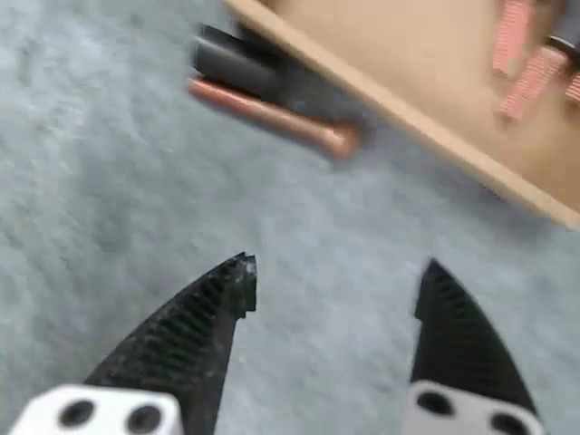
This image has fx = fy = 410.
the copper bolt seen at 272,113 depth value: 16.9 centimetres
the black sleeve seen at 259,72 depth value: 16.1 centimetres
the cardboard box seen at 399,101 range from camera: 14.2 centimetres
measured distance the black sleeve seen at 259,72 to the cardboard box seen at 399,101: 5.5 centimetres
dist the copper bolt seen at 272,113 to the spot at 375,345: 12.4 centimetres
the spot at 387,130 camera range: 18.0 centimetres
